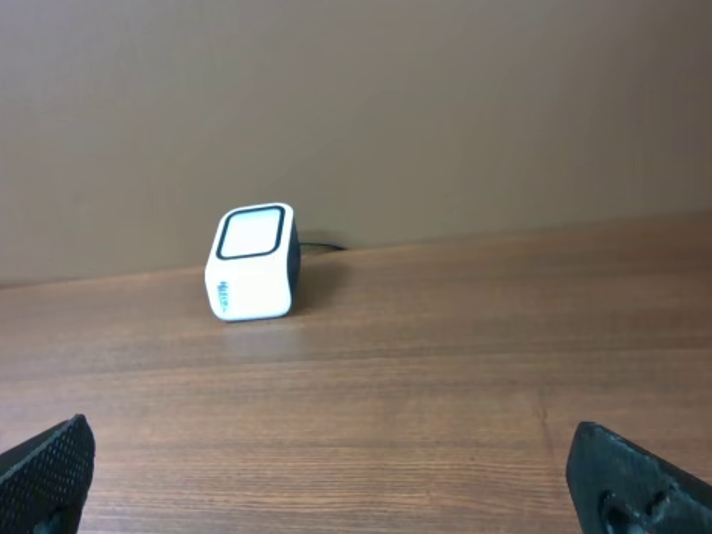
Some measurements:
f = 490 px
Q1. Tell me the distance between the camera and the spot at pixel (494,405).
A) 18.9 centimetres
B) 35.9 centimetres
C) 10.0 centimetres
A1. B)

Q2. From where this photo was taken, how far away is the spot at pixel (357,252)?
A) 31.0 centimetres
B) 260.2 centimetres
C) 128.1 centimetres
D) 63.0 centimetres
A2. D)

Q3. What's the camera's distance to the spot at pixel (577,138)?
A) 36.3 centimetres
B) 55.4 centimetres
C) 23.8 centimetres
A3. B)

